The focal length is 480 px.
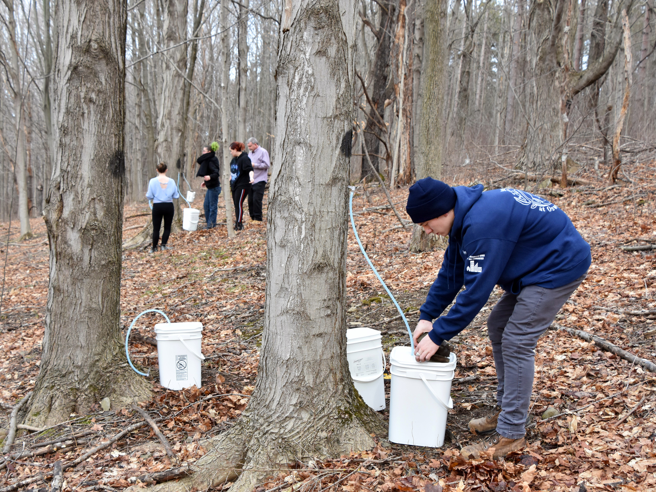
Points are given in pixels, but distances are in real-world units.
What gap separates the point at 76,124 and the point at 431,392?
3.09m

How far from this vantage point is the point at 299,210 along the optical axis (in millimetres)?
2608

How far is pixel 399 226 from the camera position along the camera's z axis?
8.91 m

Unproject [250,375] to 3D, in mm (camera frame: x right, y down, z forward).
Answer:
(-672, 1121, 4155)

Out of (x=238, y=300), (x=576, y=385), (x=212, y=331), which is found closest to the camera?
(x=576, y=385)

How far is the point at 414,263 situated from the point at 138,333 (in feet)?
12.2

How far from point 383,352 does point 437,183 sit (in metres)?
1.34

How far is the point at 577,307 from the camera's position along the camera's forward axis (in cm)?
462

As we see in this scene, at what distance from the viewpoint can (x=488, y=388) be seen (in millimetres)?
3600

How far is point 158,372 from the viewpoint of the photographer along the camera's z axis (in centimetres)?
415

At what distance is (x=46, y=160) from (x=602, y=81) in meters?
24.7

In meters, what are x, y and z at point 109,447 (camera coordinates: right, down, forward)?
(-1.45, 1.33, 3.15)

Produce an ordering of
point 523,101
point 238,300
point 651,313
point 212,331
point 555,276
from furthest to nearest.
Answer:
point 523,101 → point 238,300 → point 212,331 → point 651,313 → point 555,276

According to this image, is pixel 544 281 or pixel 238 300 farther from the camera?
pixel 238 300

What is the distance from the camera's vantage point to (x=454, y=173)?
1311 centimetres

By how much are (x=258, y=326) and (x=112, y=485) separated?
2.64 m

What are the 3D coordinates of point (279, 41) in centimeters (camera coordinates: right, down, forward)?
(-27, -114, 269)

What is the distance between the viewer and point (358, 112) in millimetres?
14640

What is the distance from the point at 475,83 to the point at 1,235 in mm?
27959

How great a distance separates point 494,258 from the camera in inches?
97.8

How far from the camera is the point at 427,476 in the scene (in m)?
2.52

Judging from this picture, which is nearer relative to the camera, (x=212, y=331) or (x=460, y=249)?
(x=460, y=249)

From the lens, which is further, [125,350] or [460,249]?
[125,350]
